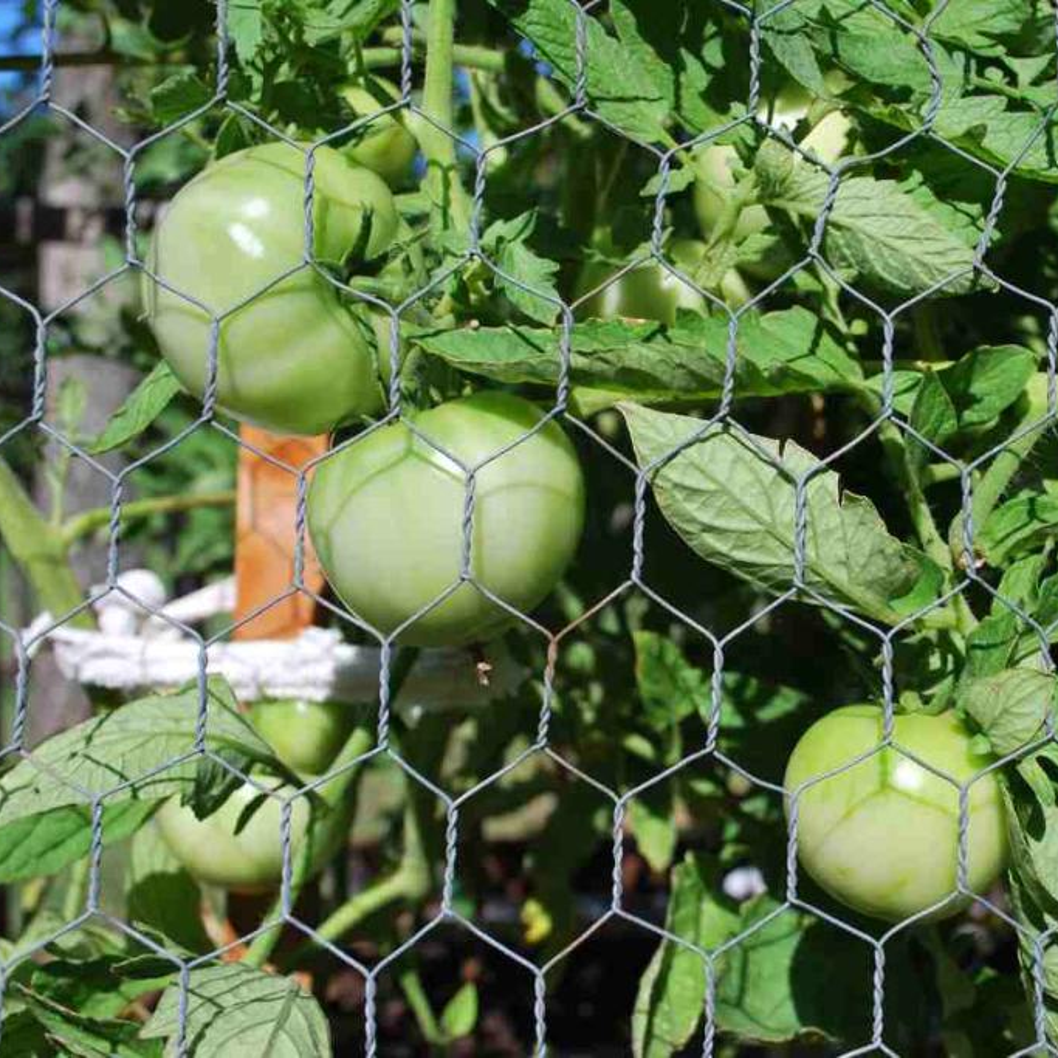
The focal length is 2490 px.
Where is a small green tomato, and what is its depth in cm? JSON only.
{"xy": [423, 519], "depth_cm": 67.3}
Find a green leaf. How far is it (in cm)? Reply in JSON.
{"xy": [660, 355], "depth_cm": 67.6}
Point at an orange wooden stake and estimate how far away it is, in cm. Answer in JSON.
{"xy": [273, 536], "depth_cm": 94.0}
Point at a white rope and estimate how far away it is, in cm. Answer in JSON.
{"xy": [247, 665], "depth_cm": 83.7}
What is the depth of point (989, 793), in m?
0.693
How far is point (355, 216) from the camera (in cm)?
70.0
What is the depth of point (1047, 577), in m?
0.748
